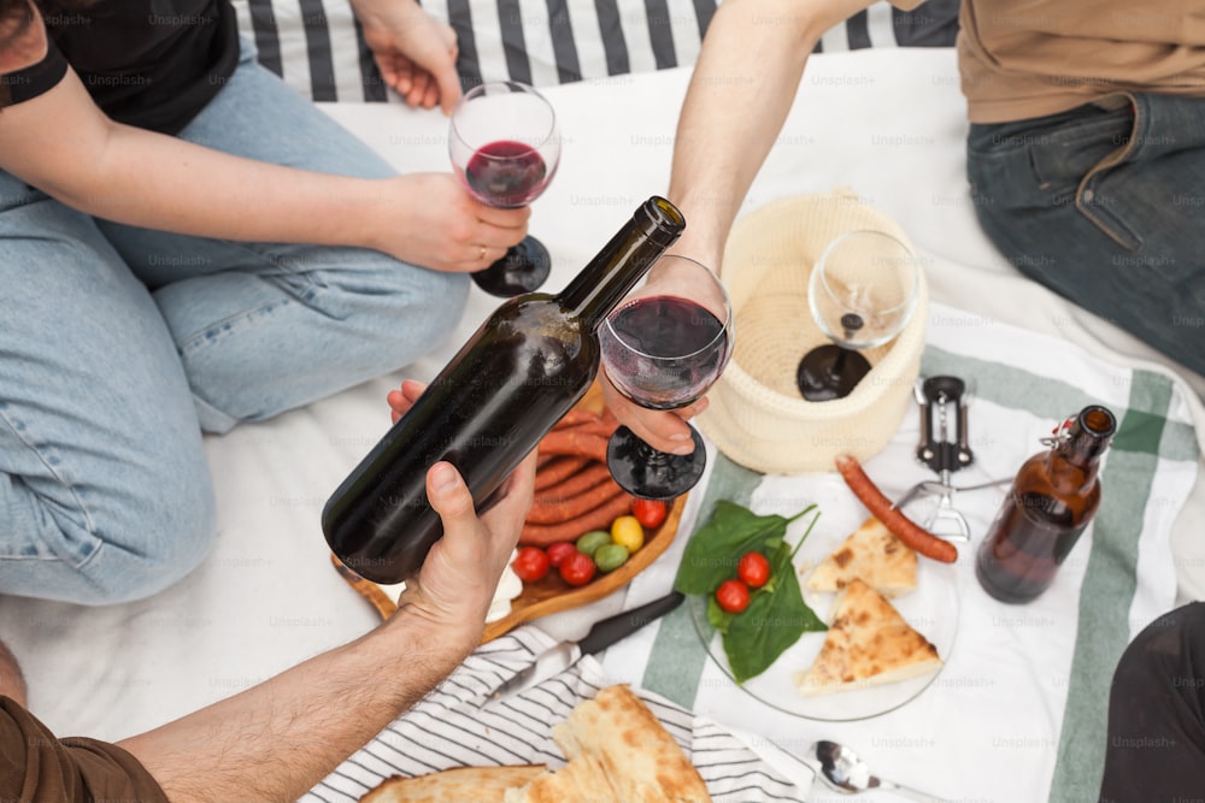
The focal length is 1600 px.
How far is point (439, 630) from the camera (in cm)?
109.7
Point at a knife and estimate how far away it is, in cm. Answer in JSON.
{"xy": [588, 644], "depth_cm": 128.7}
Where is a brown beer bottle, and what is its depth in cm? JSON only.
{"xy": [1045, 508], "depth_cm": 124.3}
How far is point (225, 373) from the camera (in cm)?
139.1
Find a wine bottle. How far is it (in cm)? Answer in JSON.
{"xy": [488, 406], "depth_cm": 99.0}
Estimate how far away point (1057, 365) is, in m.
1.443
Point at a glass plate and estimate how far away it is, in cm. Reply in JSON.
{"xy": [804, 651], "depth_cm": 129.4}
